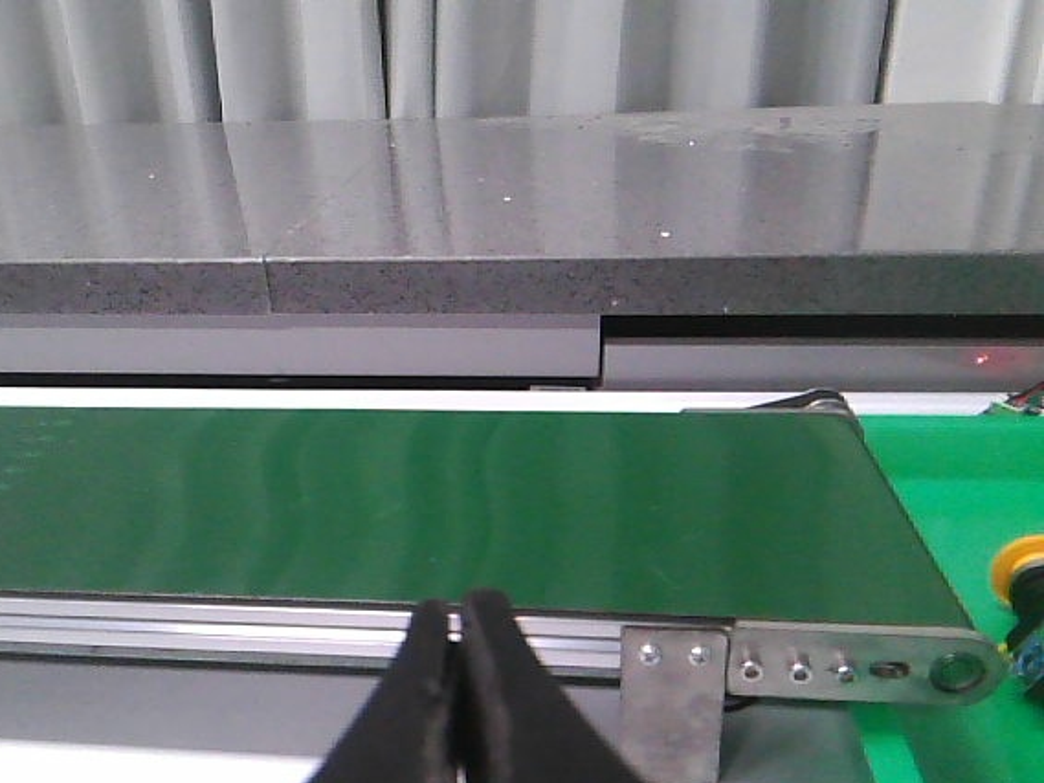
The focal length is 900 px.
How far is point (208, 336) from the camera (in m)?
0.631
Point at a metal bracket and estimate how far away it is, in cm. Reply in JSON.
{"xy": [670, 664], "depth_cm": 29.6}
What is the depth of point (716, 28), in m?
1.111
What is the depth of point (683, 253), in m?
0.561
